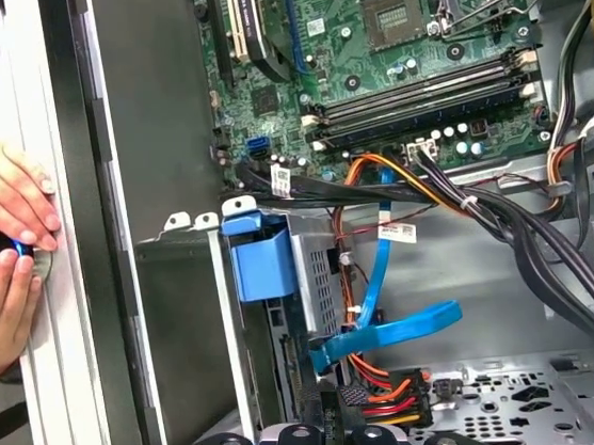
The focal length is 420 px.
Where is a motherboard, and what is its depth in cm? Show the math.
Location: (330, 70)
Edge pixels: (209, 83), (538, 65)
Apparent span = sqrt((538 - 209)**2 + (83 - 65)**2) = 329 px
Physical span ~ 25.0 cm
Depth = focal length * physical span / apparent span = 420 * 25.0 / 329 = 31.9 cm
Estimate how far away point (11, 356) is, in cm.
43.6
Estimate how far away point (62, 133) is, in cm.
20.7
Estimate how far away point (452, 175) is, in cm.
30.5
